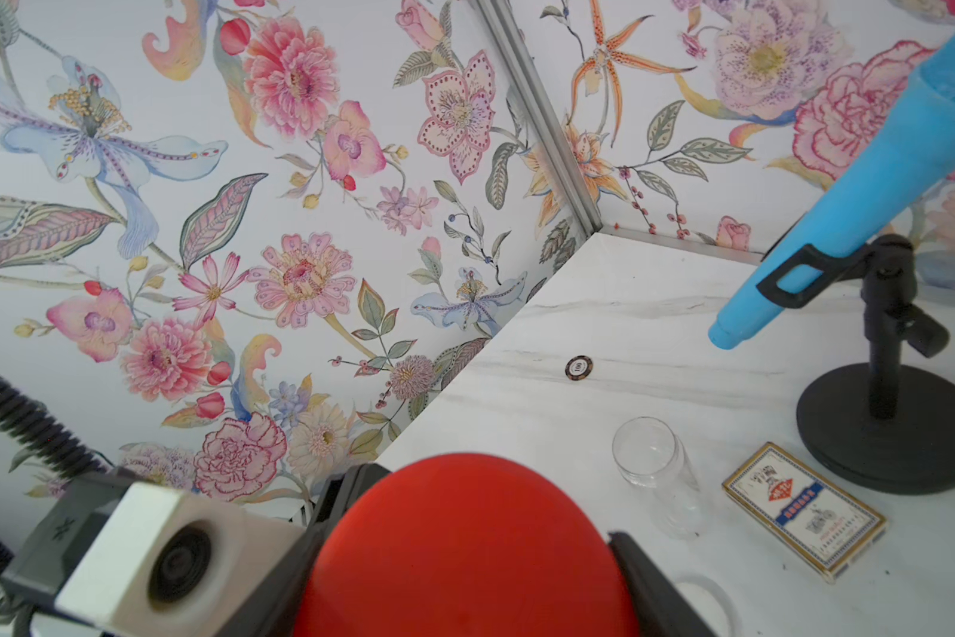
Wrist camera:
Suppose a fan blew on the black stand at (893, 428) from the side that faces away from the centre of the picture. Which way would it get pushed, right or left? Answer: left
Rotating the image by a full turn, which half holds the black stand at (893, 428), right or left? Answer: right
